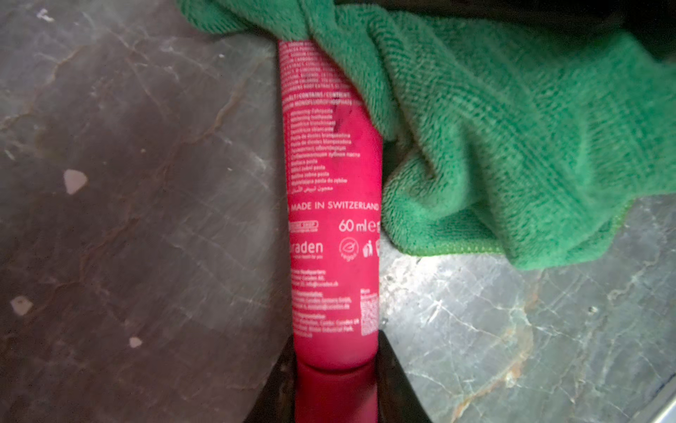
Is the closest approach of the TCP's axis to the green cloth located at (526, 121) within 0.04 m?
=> no
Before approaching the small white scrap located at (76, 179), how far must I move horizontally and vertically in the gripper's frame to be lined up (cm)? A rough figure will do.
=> left by 10 cm, then up by 6 cm
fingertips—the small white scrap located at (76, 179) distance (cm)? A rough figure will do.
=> approximately 12 cm
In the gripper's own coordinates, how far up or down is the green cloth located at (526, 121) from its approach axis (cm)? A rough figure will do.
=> up by 8 cm
